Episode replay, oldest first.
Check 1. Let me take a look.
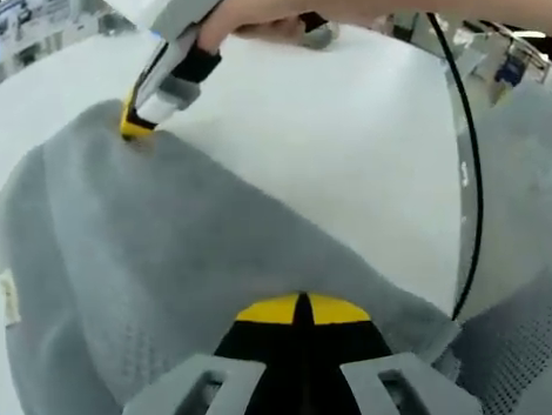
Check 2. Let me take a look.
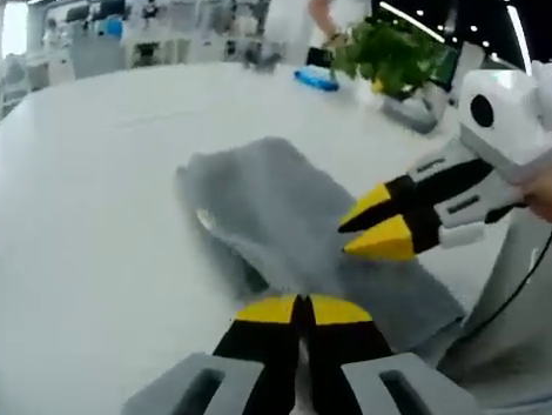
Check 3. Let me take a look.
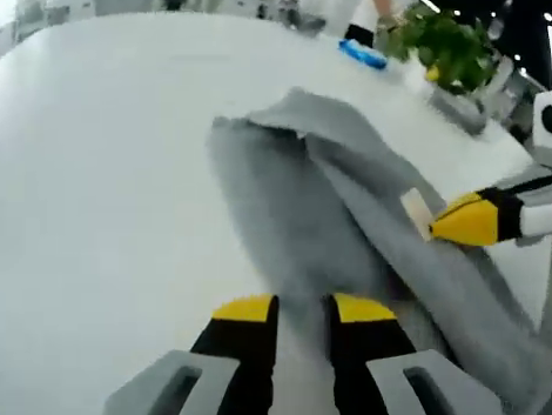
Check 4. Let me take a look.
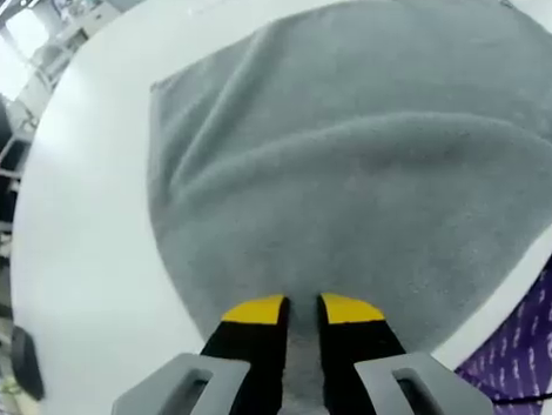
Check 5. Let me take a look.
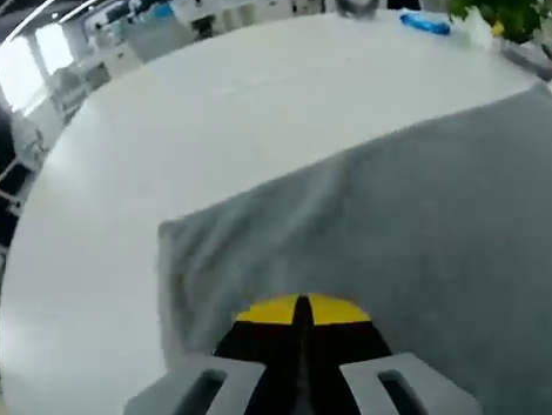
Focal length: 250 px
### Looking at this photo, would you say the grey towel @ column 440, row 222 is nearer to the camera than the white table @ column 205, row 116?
Yes.

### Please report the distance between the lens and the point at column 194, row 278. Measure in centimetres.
About 18.0 centimeters.

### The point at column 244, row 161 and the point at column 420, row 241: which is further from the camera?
The point at column 244, row 161.

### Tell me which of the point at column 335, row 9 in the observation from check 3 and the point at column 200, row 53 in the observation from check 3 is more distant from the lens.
The point at column 335, row 9 in the observation from check 3.

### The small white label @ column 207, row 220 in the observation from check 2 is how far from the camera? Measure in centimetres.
About 24.9 centimeters.

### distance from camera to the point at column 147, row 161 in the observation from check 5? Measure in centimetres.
About 29.9 centimeters.

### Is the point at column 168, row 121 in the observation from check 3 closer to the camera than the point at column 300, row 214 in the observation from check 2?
Yes.

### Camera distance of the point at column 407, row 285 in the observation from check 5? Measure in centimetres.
About 14.2 centimeters.

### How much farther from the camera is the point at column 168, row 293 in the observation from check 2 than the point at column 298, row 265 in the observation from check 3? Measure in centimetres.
5.7 centimeters.

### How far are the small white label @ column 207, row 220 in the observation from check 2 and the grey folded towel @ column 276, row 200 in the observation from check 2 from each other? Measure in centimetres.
About 8.1 centimeters.

